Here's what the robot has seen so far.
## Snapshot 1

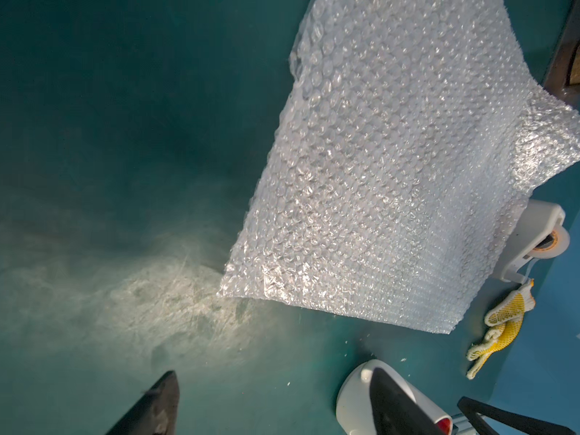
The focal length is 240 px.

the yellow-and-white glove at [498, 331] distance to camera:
46.4 cm.
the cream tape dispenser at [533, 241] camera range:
35.1 cm.
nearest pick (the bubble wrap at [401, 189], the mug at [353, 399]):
The bubble wrap.
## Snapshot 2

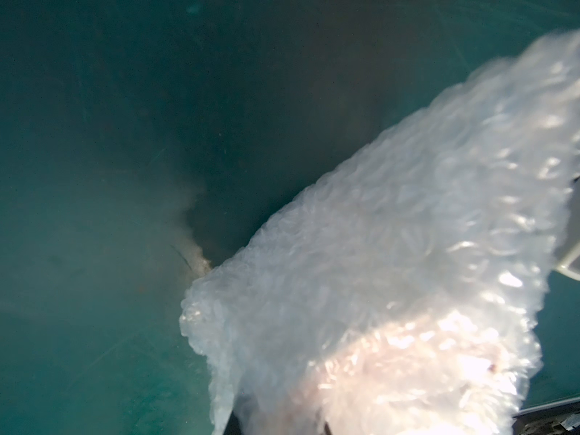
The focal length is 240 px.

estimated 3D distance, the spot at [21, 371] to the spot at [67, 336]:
4.3 cm.
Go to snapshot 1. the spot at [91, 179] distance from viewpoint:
10.9 cm.
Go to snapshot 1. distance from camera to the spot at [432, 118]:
21.1 cm.
